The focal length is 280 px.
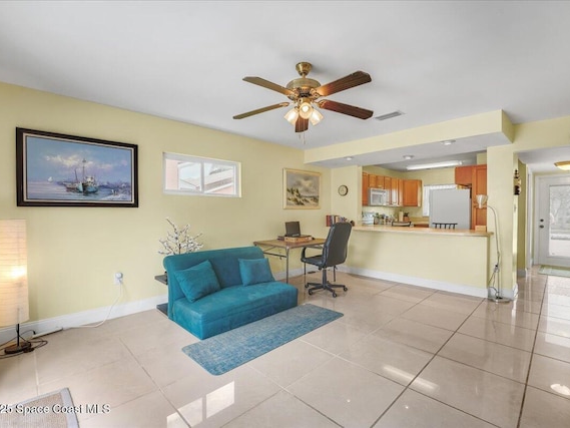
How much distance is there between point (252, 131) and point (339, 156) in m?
1.69

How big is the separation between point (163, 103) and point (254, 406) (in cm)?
320

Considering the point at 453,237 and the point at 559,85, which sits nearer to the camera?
the point at 559,85

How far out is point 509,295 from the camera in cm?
394

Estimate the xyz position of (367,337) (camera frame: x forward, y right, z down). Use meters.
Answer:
(2.80, 0.84, 1.26)

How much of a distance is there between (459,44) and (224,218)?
3.59 meters

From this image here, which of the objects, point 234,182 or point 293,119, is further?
point 234,182

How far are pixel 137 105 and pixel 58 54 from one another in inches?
43.2

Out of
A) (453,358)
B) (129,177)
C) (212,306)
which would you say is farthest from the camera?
(129,177)

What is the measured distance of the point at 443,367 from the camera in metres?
2.23

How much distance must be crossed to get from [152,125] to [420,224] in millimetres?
6807

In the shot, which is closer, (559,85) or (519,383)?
(519,383)

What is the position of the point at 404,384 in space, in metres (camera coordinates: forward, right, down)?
(2.03, 0.89, 1.27)

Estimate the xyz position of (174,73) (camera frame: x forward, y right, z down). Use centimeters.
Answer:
(257, -100, -128)

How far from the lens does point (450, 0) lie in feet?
5.27

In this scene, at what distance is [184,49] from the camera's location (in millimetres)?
2183

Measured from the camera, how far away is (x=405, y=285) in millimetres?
4779

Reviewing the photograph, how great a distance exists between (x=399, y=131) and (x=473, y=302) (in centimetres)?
272

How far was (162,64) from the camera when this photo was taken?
2416mm

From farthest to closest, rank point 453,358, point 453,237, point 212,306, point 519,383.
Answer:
1. point 453,237
2. point 212,306
3. point 453,358
4. point 519,383

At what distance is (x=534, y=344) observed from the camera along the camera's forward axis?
258 cm

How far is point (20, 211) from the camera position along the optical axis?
2.91 meters

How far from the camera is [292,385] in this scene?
6.76 feet
